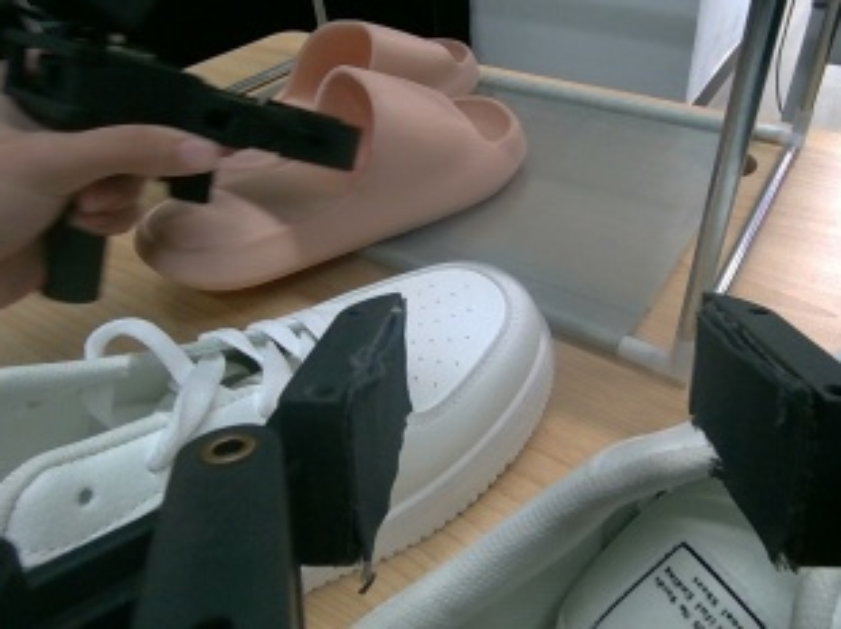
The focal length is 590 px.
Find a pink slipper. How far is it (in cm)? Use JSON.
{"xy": [291, 215], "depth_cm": 31.9}
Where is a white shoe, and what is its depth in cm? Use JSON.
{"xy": [47, 467], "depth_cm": 13.0}
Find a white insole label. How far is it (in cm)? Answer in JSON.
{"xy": [679, 595], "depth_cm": 14.5}
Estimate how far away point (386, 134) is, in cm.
32.2
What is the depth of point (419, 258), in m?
0.348
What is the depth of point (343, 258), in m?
0.357
